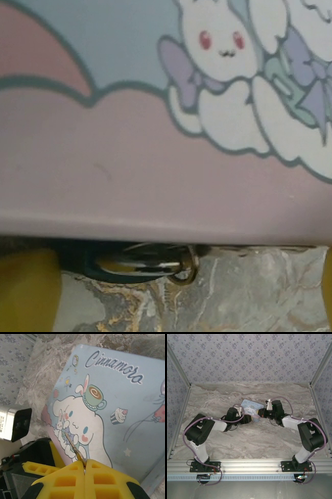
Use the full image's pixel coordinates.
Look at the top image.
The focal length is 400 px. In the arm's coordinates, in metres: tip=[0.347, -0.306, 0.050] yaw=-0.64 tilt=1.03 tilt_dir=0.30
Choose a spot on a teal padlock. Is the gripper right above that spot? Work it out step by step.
Teal padlock: at (129, 263)
Going straight down, the gripper lands at: (109, 267)
Offset right in the image ≈ -0.008 m (as if seen from straight overhead; perspective puts the point's pixel right of the landing spot)
Offset up in the image ≈ 0.003 m
Image right, in the arm's axes = (cos(yaw), sin(yaw)) = (cos(-0.64), sin(-0.64)) = (0.802, -0.597)
Image up, in the arm's axes = (-sin(yaw), cos(yaw)) = (0.597, 0.802)
Move = offset right * image right + offset up * image up = -0.008 * (0.802, -0.597) + 0.003 * (0.597, 0.802) = (-0.005, 0.007) m
New position = tip + move = (0.347, -0.306) + (-0.005, 0.007) = (0.342, -0.299) m
Distance to move = sqrt((-0.005)^2 + 0.007^2) = 0.009 m
Lined up (within 0.02 m)? 0.009 < 0.02, so yes
